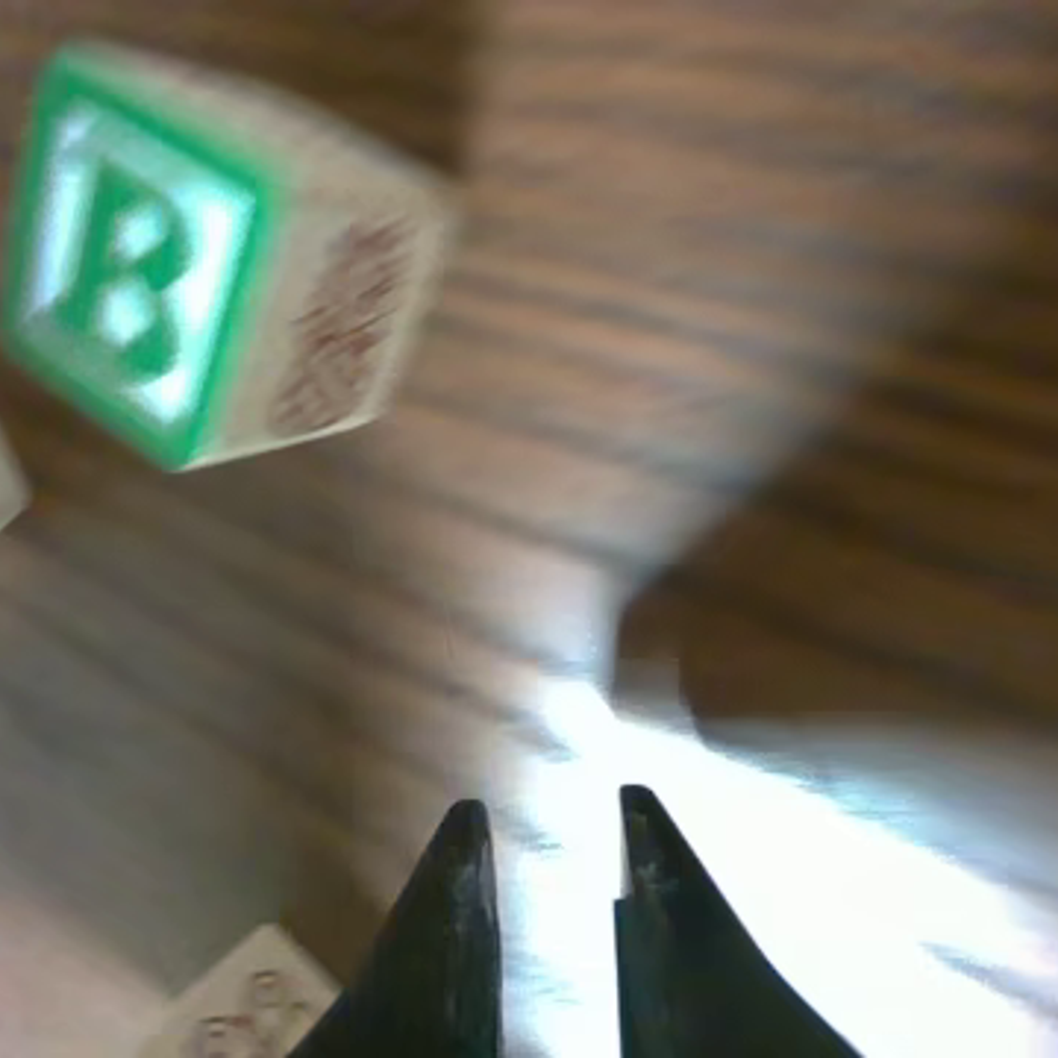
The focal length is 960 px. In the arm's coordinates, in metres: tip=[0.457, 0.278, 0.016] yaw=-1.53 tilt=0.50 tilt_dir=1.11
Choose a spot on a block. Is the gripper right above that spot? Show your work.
Block: pixel (227, 233)
Spot straight below the gripper: (604, 786)
Gap right in the image ≈ -0.023 m
Gap up in the image ≈ 0.061 m
Image right, in the arm's axes = (cos(yaw), sin(yaw)) = (cos(-1.53), sin(-1.53)) = (0.041, -0.999)
Image up, in the arm's axes = (-sin(yaw), cos(yaw)) = (0.999, 0.041)
Move = gap right × image right + gap up × image up = -0.023 × (0.041, -0.999) + 0.061 × (0.999, 0.041) = (0.060, 0.025) m
New position = tip + move = (0.457, 0.278) + (0.060, 0.025) = (0.517, 0.303) m
Distance to move = √(0.060² + 0.025²) = 0.065 m
Lined up (within 0.02 m)? 0.065 ≥ 0.02, so no
